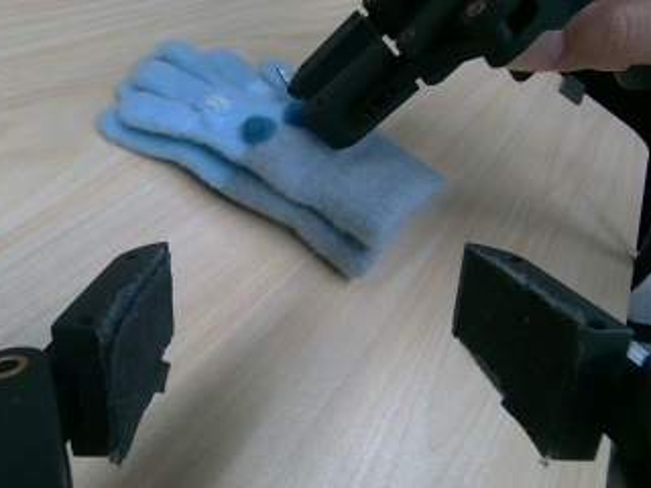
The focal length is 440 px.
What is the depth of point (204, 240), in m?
0.167
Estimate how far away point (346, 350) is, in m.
0.163
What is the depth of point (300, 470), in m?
0.134
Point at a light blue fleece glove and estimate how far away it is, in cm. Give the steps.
Position in the image: (196, 98)
Endpoints: (140, 63), (419, 205)
Size in pixels = sqrt((419 - 140)^2 + (205 - 63)^2) = 313 px
Actual size ≈ 13.7 cm
Distance = focal length * actual size / size in pixels = 440 * 13.7 / 313 = 19.3 cm
